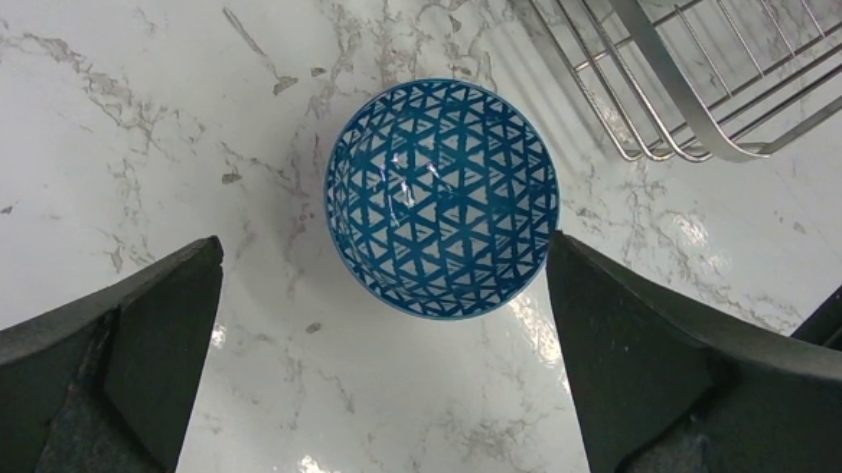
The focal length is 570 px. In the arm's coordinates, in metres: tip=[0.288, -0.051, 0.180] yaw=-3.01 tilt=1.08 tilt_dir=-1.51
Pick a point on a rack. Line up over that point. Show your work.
Rack: pixel (724, 75)
Spot straight below the gripper: (352, 268)
Error right in the image ≈ 0.257 m
Error up in the image ≈ 0.133 m
Image right, in the arm's axes = (cos(yaw), sin(yaw)) = (cos(-3.01), sin(-3.01)) = (-0.991, -0.131)
Image up, in the arm's axes = (-sin(yaw), cos(yaw)) = (0.131, -0.991)
Move = error right · image right + error up · image up = 0.257 · (-0.991, -0.131) + 0.133 · (0.131, -0.991) = (-0.237, -0.165) m
Target = tip + move = (0.288, -0.051) + (-0.237, -0.165) = (0.051, -0.216) m
Length of the move = √((-0.237)² + (-0.165)²) = 0.289 m
Already lined up (within 0.02 m)? 0.289 ≥ 0.02, so no
